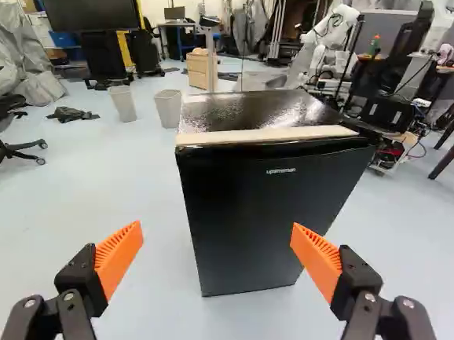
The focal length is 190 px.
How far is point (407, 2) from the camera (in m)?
2.533
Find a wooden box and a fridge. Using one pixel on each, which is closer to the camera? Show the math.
Wooden box: at (196, 70), depth ≈ 353.3 cm
Fridge: at (266, 213), depth ≈ 55.2 cm
Comparison: 55.2 < 353.3
Closer: fridge
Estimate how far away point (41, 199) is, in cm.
144.0
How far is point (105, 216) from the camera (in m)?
1.324
